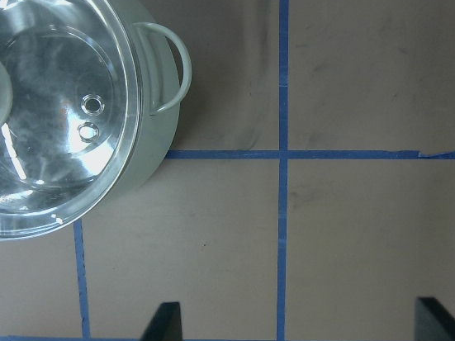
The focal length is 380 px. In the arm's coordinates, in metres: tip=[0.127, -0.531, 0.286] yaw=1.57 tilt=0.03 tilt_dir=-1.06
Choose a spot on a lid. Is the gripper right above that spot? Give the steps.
Lid: at (58, 126)
Where the gripper would land: (283, 190)
Error right in the picture ~ -0.207 m
Error up in the picture ~ 0.078 m
Picture right, in the arm's axes = (cos(yaw), sin(yaw)) = (cos(1.57), sin(1.57)) = (0.001, 1.000)
Picture up, in the arm's axes = (-sin(yaw), cos(yaw)) = (-1.000, 0.001)
Move = error right * picture right + error up * picture up = -0.207 * (0.001, 1.000) + 0.078 * (-1.000, 0.001) = (-0.078, -0.207) m
Goal = tip + move = (0.127, -0.531) + (-0.078, -0.207) = (0.049, -0.738) m
Distance to move = sqrt((-0.078)**2 + (-0.207)**2) = 0.221 m
Lined up (within 0.02 m)? 0.221 >= 0.02, so no
